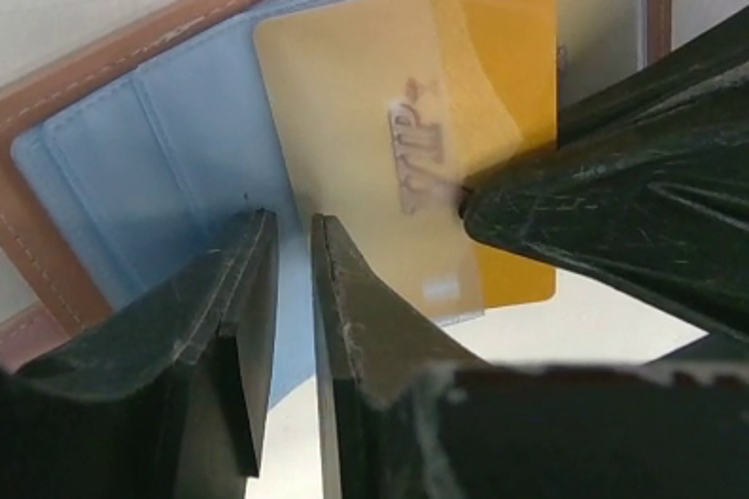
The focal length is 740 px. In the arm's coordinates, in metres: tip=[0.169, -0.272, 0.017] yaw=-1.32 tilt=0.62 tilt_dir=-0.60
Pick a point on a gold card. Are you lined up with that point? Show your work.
Gold card: pixel (398, 137)
Spot straight below the gripper: (279, 211)
Gap right in the picture ≈ 0.025 m
Gap up in the picture ≈ 0.014 m
Picture right, in the arm's axes = (cos(yaw), sin(yaw)) = (cos(-1.32), sin(-1.32)) = (0.248, -0.969)
Picture up, in the arm's axes = (-sin(yaw), cos(yaw)) = (0.969, 0.248)
Move = gap right × picture right + gap up × picture up = 0.025 × (0.248, -0.969) + 0.014 × (0.969, 0.248) = (0.020, -0.021) m
New position = tip + move = (0.169, -0.272) + (0.020, -0.021) = (0.189, -0.293) m
Distance to move = √(0.020² + (-0.021)²) = 0.029 m
Lined up (within 0.02 m)? 0.029 ≥ 0.02, so no
